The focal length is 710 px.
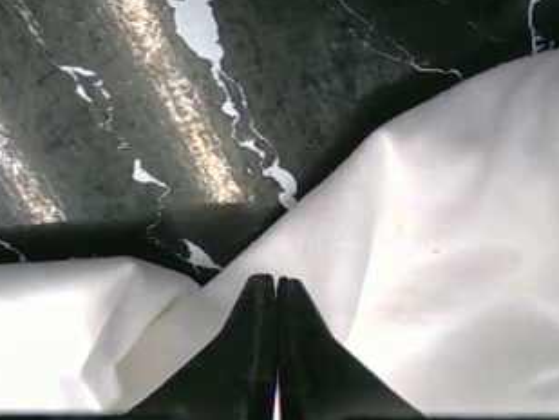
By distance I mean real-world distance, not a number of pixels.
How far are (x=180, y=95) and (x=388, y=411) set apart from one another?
0.130m

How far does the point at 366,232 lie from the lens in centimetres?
19.3

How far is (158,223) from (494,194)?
0.101 metres

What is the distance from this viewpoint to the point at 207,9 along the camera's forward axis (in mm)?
178

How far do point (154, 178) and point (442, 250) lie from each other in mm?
86

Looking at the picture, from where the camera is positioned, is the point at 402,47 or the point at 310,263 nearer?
the point at 402,47

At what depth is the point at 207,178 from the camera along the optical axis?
0.208 m

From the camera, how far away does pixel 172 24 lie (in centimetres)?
18.1

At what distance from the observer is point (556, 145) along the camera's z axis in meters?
0.165

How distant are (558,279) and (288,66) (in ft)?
0.300

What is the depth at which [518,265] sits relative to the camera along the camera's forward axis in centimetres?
19.1

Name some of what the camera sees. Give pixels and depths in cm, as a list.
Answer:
- white fabric (476, 252): 19.3 cm

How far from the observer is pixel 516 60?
170mm

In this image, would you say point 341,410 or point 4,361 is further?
point 4,361

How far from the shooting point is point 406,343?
21.7 centimetres

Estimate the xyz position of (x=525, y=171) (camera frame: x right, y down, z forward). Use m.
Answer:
(0.060, -0.009, 0.171)

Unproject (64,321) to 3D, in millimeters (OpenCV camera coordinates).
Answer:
(-70, 36, 231)

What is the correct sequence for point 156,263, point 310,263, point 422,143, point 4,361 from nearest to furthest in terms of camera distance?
point 422,143, point 310,263, point 156,263, point 4,361
